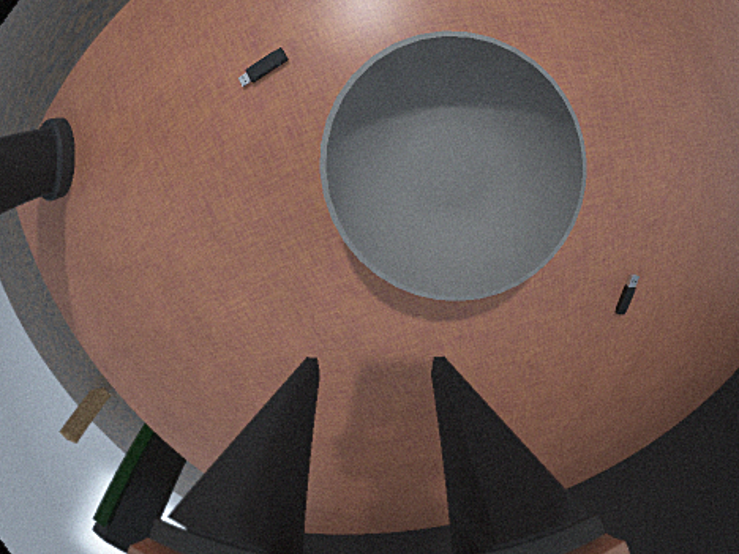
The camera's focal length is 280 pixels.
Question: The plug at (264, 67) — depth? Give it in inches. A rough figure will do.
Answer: 5 inches.

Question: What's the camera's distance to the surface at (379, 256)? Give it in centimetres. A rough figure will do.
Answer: 15 centimetres.

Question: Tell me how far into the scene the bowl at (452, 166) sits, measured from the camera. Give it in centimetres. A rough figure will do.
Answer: 16 centimetres.

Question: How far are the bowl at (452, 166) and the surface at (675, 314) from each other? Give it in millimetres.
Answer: 350 millimetres.

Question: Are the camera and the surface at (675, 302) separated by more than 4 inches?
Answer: Yes.

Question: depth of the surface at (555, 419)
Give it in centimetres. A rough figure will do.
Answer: 27 centimetres.

